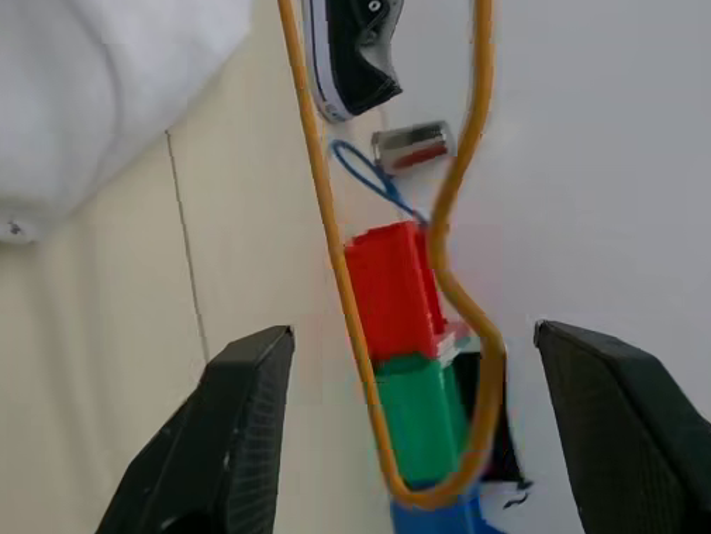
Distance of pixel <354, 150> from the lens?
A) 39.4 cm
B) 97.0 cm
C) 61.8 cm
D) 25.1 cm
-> C
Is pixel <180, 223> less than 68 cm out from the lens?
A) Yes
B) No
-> A
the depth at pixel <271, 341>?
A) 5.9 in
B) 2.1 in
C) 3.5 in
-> C
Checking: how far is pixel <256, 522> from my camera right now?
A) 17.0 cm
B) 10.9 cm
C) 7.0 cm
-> C
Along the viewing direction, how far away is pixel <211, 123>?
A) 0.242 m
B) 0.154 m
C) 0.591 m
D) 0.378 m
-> D
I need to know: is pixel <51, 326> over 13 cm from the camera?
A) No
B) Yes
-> B
